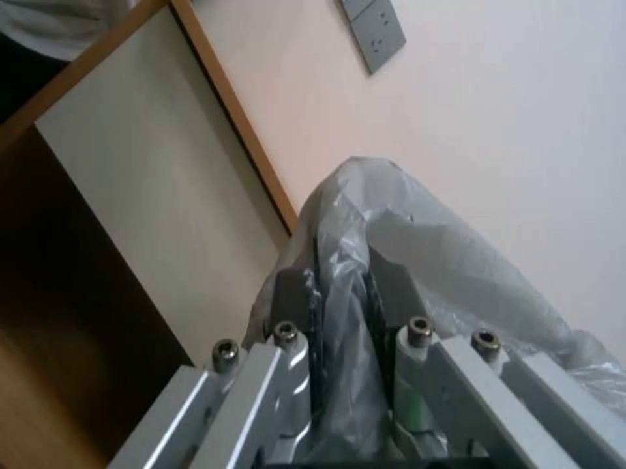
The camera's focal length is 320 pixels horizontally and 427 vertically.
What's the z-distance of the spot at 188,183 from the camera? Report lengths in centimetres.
31.8 cm.
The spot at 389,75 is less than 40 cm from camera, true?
Nope.
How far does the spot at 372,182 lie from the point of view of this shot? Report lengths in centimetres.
16.3 cm.
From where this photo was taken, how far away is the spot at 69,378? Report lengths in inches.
18.0 in.
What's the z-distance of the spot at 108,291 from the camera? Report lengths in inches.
23.8 in.
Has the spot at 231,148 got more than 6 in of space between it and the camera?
Yep.
